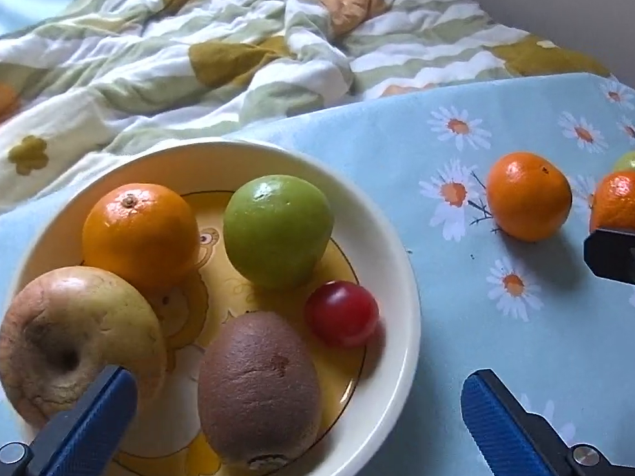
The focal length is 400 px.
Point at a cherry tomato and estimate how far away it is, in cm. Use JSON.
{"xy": [341, 314], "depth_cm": 16.6}
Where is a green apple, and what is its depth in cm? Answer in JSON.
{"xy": [278, 231], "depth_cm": 16.7}
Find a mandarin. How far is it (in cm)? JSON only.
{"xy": [627, 202], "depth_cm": 10.8}
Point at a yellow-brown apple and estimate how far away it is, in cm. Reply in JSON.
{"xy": [65, 341], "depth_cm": 12.3}
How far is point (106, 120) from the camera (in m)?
0.540
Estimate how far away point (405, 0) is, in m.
0.817
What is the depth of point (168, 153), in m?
0.215
